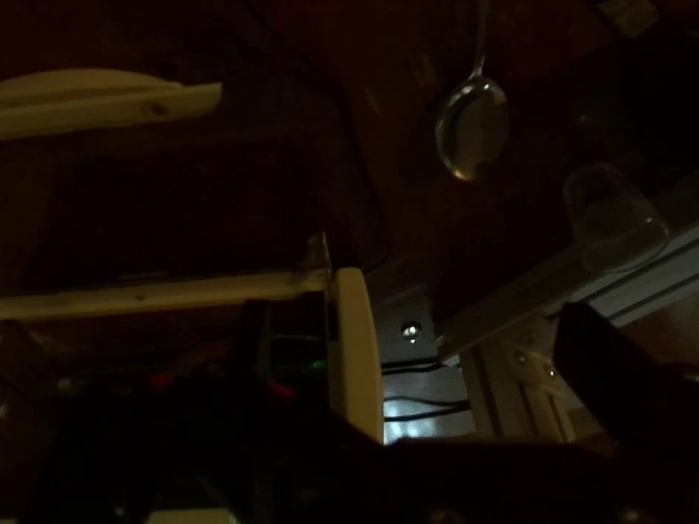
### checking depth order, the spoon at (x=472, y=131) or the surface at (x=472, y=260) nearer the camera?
The spoon at (x=472, y=131)

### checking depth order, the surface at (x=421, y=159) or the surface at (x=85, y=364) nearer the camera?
The surface at (x=421, y=159)

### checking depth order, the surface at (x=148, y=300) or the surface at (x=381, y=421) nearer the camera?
The surface at (x=381, y=421)

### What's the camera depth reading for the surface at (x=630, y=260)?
36.4 centimetres

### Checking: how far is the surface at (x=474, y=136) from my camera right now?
34.2 centimetres

